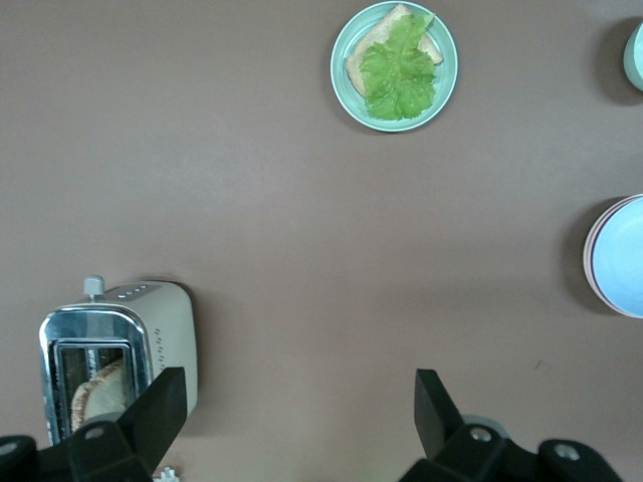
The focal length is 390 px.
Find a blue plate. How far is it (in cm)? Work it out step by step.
Pixel: (623, 256)
Edge pixels: (617, 211), (617, 309)
Apparent size = 309 - 211 = 98 px
Real size ≈ 15.9 cm
Depth = focal length × real size / apparent size = 390 × 15.9 / 98 = 63.3 cm
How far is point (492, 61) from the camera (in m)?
0.627
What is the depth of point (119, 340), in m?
0.525
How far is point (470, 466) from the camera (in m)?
0.094
